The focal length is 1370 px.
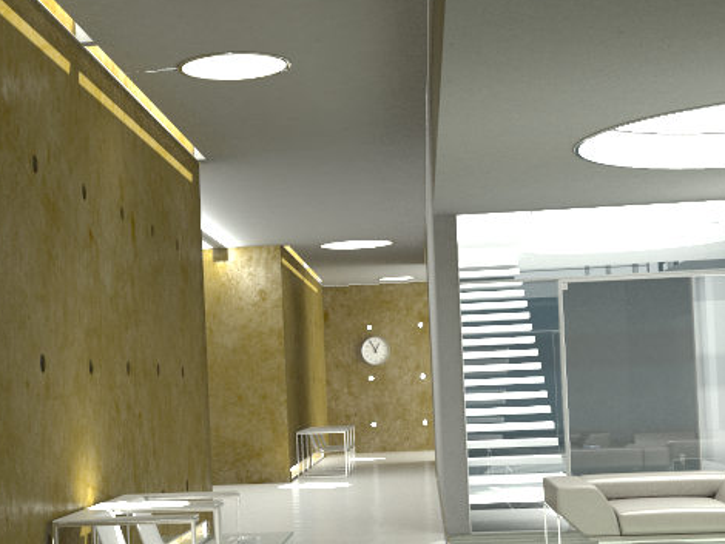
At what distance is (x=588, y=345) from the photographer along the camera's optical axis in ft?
37.9

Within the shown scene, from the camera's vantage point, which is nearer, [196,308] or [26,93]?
[26,93]

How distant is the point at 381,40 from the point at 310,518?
6.41m

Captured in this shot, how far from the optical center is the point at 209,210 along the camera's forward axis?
15123 millimetres

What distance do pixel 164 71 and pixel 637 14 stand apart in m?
3.81

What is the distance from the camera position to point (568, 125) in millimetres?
7943

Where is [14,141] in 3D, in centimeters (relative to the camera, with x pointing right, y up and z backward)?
(-166, 63, -646)

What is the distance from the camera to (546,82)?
6.78 meters

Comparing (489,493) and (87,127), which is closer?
(87,127)

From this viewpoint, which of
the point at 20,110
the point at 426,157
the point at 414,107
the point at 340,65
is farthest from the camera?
the point at 426,157

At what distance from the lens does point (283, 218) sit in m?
16.1

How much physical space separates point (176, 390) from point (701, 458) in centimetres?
438

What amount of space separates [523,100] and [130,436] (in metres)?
3.34

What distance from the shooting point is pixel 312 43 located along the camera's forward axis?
8166 millimetres

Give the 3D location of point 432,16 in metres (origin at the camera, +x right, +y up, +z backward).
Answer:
(0.38, 1.40, -7.69)

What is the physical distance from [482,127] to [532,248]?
3.96m

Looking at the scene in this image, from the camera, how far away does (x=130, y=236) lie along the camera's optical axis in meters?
8.99

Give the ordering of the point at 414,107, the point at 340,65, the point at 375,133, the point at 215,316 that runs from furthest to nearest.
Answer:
1. the point at 215,316
2. the point at 375,133
3. the point at 414,107
4. the point at 340,65

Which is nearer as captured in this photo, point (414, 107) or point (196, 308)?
point (414, 107)

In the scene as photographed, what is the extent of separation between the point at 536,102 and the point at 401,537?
5.20 m

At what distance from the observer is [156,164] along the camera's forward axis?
10.1 metres

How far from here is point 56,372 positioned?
695cm

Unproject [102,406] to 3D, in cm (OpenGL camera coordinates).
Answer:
(-153, -79, -793)
